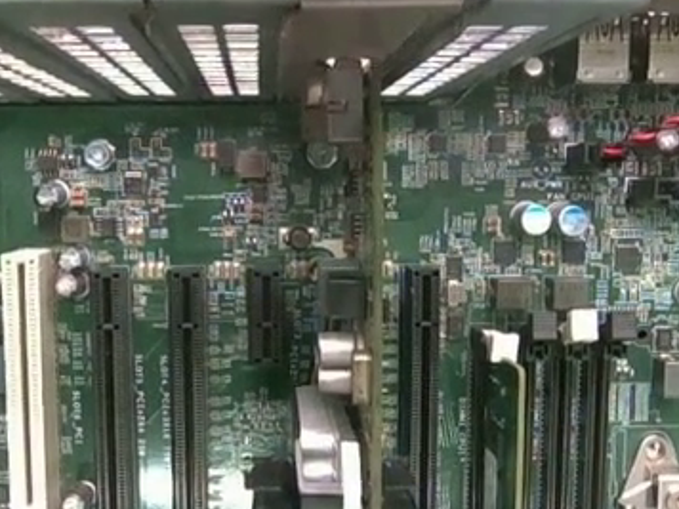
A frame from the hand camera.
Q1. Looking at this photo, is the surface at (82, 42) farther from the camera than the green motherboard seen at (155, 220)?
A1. Nope

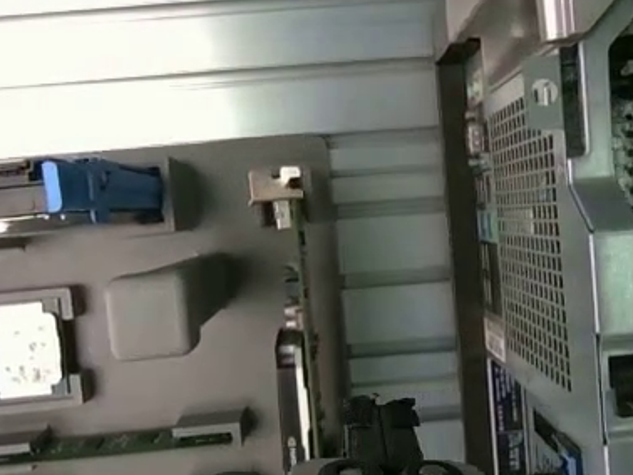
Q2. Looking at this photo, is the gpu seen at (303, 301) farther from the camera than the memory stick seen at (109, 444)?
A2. Nope

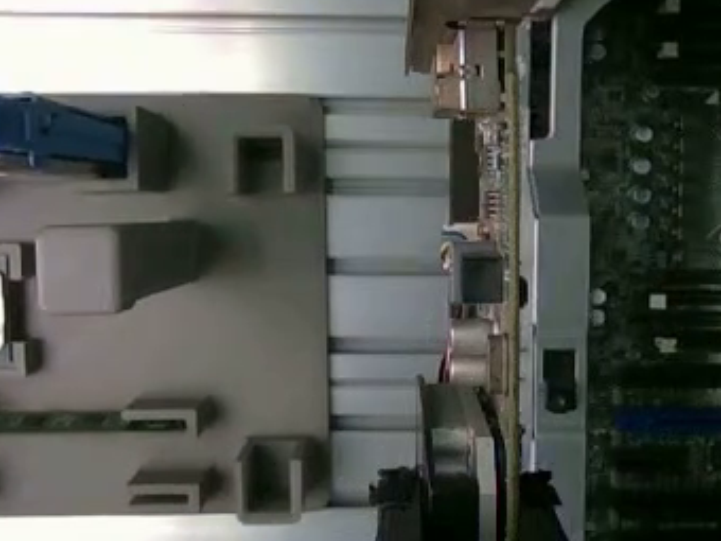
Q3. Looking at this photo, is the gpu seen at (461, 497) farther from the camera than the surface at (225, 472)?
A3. Nope

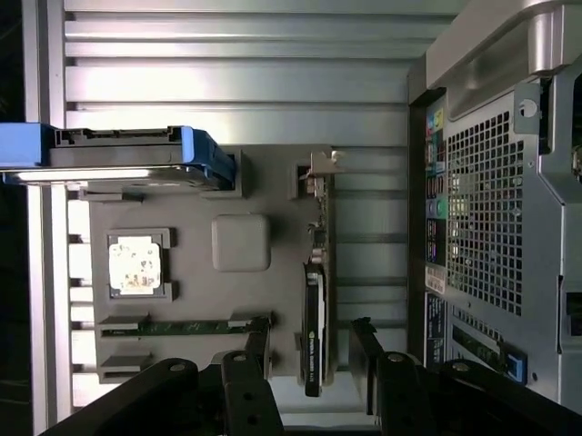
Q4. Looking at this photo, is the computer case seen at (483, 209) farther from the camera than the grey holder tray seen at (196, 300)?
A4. Nope

